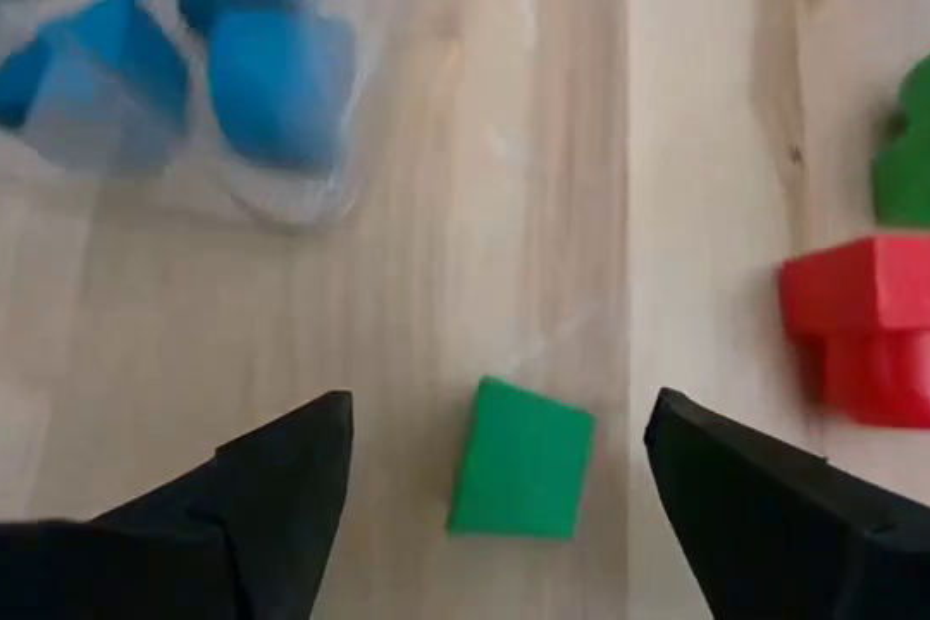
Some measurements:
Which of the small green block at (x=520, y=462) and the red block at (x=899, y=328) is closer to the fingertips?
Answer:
the small green block
